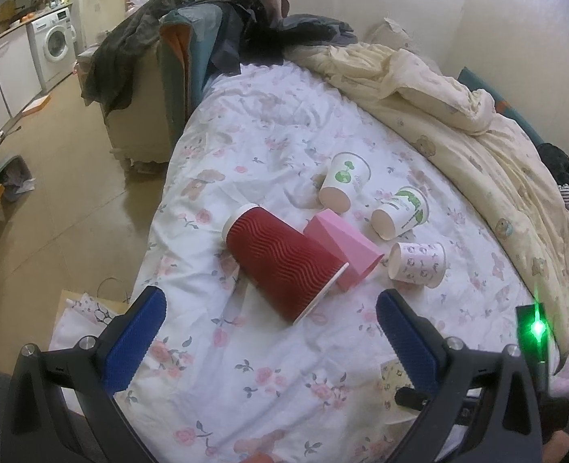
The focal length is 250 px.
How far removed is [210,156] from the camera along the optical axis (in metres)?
0.364

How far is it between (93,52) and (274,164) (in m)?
0.710

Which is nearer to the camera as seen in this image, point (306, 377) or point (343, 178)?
point (306, 377)

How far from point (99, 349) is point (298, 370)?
222 mm

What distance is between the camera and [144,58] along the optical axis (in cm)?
48.2

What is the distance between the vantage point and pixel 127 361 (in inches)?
2.68

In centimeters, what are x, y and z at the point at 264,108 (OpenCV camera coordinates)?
(-4.3, -27.4, 50.9)

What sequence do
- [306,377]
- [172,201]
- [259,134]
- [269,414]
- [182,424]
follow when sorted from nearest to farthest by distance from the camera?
[182,424], [269,414], [306,377], [172,201], [259,134]

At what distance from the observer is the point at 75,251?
2.311 ft

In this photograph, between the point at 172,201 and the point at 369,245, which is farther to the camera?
the point at 172,201

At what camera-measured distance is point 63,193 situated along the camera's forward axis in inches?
31.39

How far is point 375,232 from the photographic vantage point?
37.9cm

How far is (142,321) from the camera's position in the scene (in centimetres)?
8.4

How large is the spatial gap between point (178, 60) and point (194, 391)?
515 mm

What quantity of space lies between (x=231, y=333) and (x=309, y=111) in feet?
1.639

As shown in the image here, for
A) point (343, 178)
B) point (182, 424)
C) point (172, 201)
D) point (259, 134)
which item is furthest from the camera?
point (259, 134)

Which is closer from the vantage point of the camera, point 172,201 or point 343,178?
point 172,201

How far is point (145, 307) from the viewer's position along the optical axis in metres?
0.089

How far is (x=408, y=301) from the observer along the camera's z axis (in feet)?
1.051

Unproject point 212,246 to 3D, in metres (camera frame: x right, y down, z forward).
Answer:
(-0.082, 0.017, 0.275)

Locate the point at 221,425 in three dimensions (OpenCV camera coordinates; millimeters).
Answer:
(-55, 182, 175)

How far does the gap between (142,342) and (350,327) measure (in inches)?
10.11

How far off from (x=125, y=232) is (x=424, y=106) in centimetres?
105.4
